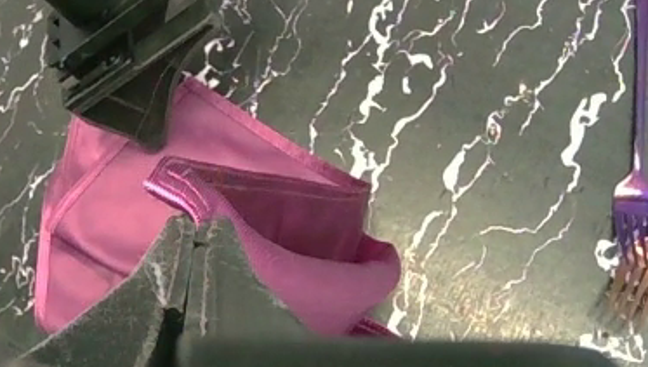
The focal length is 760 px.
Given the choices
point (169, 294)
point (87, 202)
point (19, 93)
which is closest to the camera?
point (169, 294)

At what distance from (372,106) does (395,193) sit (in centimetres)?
6.0

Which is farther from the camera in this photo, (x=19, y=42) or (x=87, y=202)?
(x=19, y=42)

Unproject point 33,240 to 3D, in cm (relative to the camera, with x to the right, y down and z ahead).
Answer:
(-19.7, 3.9, 49.4)

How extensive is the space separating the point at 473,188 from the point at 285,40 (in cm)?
15.9

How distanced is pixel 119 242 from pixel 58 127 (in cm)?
10.4

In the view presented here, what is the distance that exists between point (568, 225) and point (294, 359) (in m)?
0.47

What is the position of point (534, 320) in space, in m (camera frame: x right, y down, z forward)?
(0.122, 0.080, 0.467)

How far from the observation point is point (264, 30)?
51.9cm

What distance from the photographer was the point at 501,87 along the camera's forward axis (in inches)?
19.67

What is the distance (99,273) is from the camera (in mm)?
474

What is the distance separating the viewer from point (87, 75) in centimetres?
40.9

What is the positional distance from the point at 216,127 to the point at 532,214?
207 mm

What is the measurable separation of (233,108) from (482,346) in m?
0.48

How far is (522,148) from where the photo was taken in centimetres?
49.0

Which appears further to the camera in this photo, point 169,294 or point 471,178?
point 471,178

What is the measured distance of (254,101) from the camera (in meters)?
0.51

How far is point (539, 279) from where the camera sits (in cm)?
47.2

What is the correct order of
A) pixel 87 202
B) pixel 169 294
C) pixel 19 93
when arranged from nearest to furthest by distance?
pixel 169 294 → pixel 87 202 → pixel 19 93

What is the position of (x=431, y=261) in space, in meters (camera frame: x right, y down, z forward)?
(0.064, 0.047, 0.478)

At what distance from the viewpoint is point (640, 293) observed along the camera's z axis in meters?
0.46

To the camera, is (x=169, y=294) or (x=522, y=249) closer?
(x=169, y=294)

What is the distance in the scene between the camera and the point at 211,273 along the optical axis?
0.11 m
